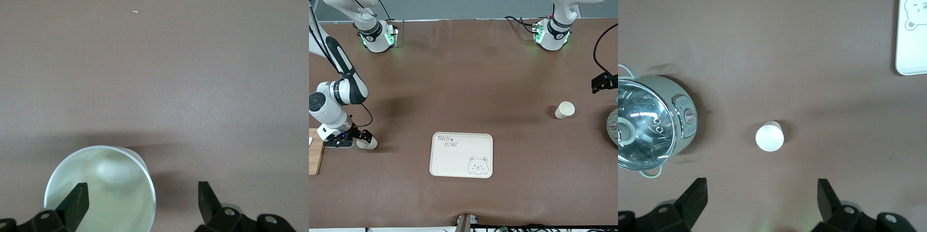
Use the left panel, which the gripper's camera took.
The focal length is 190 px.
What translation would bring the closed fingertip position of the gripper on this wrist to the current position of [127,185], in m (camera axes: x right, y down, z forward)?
(-0.019, 0.014, 0.036)

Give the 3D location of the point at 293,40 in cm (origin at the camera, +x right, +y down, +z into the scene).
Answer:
(15.7, -8.7, 21.0)

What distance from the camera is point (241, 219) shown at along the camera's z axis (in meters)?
0.098

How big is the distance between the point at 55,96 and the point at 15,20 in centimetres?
10.0

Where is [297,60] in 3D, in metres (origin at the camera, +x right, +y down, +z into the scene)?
(0.160, -0.064, 0.209)

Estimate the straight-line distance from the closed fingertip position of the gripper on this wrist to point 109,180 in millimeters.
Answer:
54

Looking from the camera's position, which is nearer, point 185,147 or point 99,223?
point 99,223

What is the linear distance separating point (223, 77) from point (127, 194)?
0.541 feet

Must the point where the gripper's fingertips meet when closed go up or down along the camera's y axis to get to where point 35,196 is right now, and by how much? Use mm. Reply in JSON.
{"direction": "down", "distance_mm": 28}

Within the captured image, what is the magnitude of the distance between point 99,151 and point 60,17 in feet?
0.524

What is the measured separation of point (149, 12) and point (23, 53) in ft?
0.495

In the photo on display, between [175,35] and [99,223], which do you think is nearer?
[99,223]

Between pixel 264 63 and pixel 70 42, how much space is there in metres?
0.221

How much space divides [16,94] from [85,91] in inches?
3.14

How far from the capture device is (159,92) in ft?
0.681

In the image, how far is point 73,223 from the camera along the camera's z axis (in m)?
0.121

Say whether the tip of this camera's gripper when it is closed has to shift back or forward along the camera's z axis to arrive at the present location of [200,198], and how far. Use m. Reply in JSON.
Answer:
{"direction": "back", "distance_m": 0.026}

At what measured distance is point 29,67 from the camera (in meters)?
0.210

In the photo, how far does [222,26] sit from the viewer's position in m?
0.211

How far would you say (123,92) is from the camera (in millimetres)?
208

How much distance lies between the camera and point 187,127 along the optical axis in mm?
205

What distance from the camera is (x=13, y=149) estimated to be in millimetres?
205

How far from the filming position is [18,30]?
213 millimetres

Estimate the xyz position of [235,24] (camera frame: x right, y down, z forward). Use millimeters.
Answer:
(91, -105, 212)

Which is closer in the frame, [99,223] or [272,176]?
[99,223]
